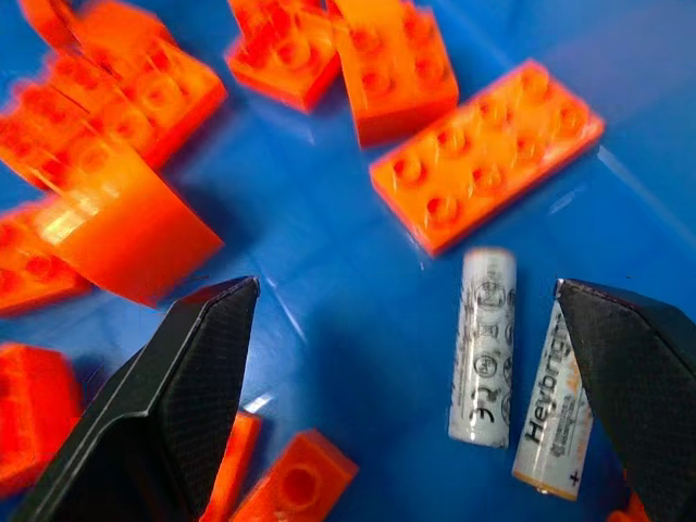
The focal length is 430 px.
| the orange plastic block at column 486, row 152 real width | 3.1 cm |
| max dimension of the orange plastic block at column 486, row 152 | 6.2 cm |
